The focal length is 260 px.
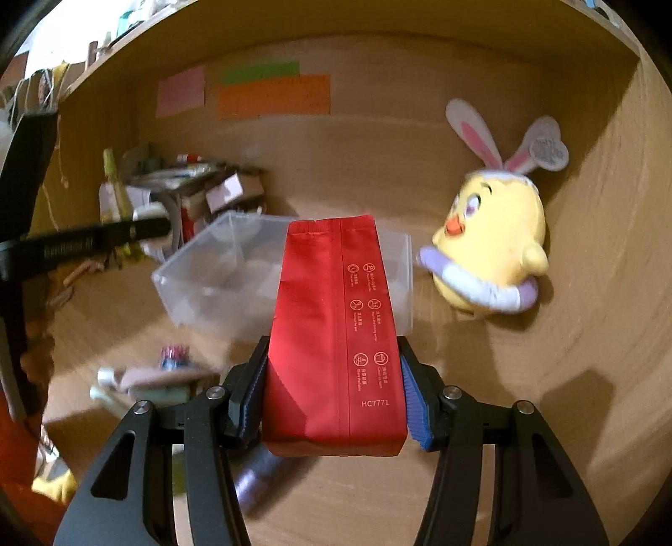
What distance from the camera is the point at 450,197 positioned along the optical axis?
0.350 metres

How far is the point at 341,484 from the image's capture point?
5.96 inches

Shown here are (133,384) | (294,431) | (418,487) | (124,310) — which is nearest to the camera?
(294,431)

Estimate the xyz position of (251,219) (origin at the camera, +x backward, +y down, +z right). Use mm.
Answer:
(-344, -84, -111)

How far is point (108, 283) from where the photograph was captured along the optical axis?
334 mm

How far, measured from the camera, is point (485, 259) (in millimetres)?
230

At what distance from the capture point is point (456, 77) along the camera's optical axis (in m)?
0.241

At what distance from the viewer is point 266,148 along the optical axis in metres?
0.385

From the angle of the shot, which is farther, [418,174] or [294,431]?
[418,174]

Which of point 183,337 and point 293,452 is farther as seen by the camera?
point 183,337

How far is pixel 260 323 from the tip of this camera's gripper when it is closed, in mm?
118

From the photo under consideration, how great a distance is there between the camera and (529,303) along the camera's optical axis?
8.43 inches

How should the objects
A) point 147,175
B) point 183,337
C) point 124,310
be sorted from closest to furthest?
point 183,337 → point 124,310 → point 147,175

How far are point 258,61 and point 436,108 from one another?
0.935 feet

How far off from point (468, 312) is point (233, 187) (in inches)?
15.06

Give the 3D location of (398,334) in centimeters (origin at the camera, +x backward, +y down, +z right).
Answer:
(-18.8, 4.1, 5.0)

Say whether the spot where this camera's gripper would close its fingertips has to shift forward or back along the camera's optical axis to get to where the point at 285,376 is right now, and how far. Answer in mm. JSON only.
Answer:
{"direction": "back", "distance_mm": 36}

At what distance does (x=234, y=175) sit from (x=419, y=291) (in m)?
0.321

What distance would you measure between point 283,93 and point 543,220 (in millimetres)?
393

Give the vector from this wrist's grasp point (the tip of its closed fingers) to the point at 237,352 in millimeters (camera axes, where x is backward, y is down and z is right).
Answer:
(-124, 41, -100)

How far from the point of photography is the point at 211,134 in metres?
0.390

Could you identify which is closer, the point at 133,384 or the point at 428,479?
the point at 428,479

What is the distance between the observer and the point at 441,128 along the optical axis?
0.295m

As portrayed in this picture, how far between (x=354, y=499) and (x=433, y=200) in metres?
0.385

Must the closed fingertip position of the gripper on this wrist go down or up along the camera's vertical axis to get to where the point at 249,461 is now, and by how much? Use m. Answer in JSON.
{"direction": "down", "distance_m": 0.096}

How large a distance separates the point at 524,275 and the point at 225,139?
49.6 centimetres

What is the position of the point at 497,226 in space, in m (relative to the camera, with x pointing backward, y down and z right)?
(-0.220, -0.053, 0.168)
